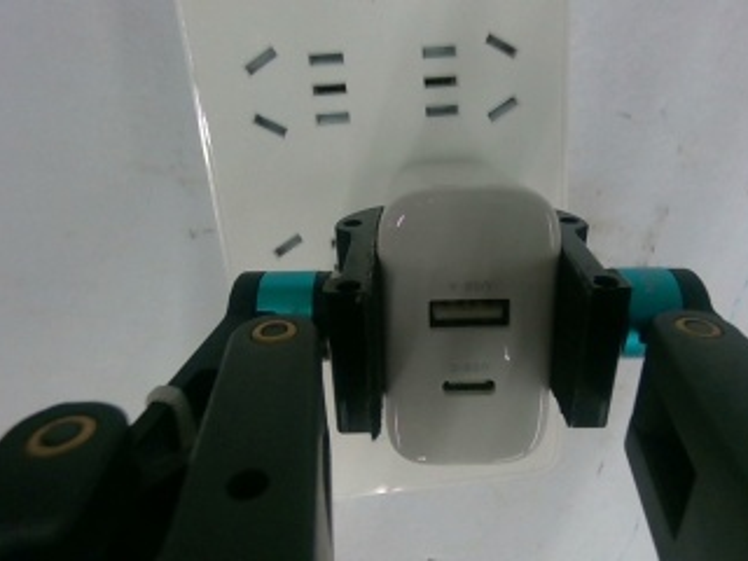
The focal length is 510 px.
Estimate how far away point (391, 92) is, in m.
0.12
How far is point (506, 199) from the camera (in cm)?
8.5
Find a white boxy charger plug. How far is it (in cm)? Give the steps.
Location: (468, 239)
Opposite edges: (469, 188), (469, 461)
Span in pixels = 461 - 188 = 273 px
Physical span ≈ 4.6 cm
Depth = focal length · physical span / span in pixels = 510 · 4.6 / 273 = 8.6 cm
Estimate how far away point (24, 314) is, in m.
0.15
